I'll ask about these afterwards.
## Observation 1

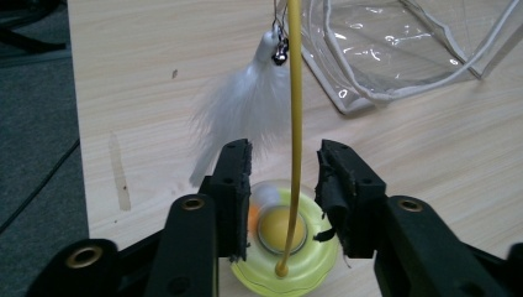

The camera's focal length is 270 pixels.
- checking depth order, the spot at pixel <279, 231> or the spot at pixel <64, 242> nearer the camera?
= spot at pixel <279, 231>
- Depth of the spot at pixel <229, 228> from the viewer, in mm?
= 77
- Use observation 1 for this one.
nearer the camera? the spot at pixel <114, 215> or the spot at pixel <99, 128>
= spot at pixel <114, 215>
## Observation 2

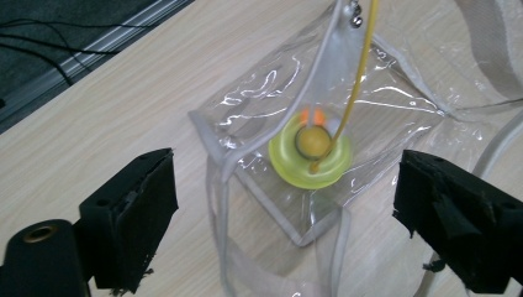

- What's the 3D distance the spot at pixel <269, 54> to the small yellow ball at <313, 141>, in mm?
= 141
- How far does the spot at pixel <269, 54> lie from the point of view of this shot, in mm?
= 353
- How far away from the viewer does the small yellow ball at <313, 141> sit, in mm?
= 286
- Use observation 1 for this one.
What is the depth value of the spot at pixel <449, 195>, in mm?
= 294
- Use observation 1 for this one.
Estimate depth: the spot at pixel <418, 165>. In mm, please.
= 309
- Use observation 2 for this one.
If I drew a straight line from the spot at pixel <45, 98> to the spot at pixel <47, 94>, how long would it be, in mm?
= 17
